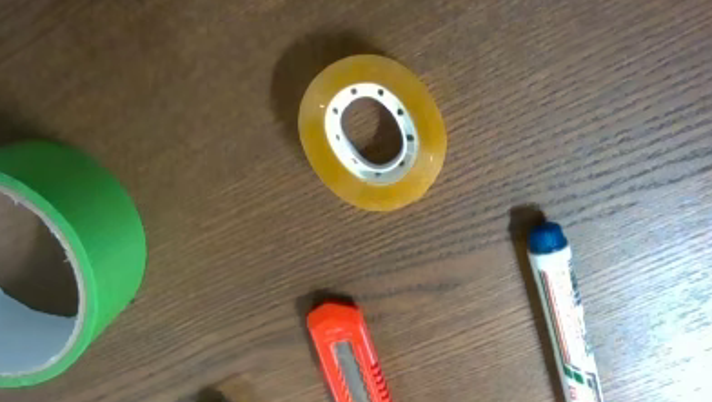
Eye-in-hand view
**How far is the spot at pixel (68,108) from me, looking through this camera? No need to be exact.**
24 centimeters

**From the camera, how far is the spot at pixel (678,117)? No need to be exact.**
23 centimeters

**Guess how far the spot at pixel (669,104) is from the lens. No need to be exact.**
23 centimeters

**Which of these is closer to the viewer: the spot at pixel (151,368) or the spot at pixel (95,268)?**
the spot at pixel (95,268)

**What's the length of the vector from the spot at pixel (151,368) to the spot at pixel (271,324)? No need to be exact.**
6 centimeters

